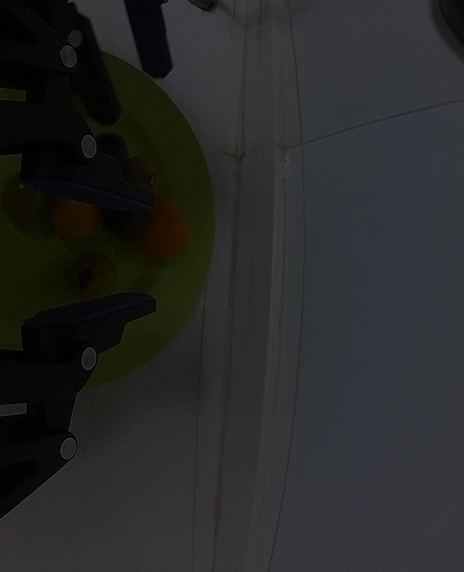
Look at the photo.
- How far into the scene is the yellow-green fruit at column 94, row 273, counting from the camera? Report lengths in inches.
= 6.1
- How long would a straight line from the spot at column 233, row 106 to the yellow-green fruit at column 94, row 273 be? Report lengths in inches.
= 9.0
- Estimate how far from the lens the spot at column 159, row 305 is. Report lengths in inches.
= 7.8
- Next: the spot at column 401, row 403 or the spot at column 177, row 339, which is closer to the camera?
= spot at column 401, row 403
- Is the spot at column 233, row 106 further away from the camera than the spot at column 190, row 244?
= Yes
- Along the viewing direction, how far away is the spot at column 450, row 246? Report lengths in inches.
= 6.2
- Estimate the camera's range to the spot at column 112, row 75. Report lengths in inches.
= 6.4
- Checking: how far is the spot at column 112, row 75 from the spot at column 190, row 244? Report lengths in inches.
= 5.3
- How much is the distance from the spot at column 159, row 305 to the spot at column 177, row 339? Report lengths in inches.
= 1.6
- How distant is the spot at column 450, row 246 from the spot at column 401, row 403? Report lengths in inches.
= 4.1
